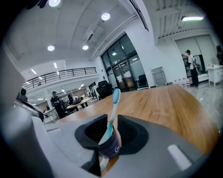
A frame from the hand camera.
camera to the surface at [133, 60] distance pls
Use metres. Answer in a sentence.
In this image, the depth of the surface at [133, 60] is roughly 3.448 m.

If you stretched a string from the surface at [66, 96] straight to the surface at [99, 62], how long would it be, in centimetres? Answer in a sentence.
Measured point to point, the surface at [66, 96] and the surface at [99, 62] are 557.5 cm apart.

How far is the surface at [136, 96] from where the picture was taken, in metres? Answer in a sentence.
Measured from the camera, the surface at [136, 96] is 0.484 m away.

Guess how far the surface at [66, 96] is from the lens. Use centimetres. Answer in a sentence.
The distance between the lens and the surface at [66, 96] is 504.9 cm.

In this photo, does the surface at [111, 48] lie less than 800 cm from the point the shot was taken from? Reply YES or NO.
YES

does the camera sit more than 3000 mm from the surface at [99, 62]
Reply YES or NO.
YES

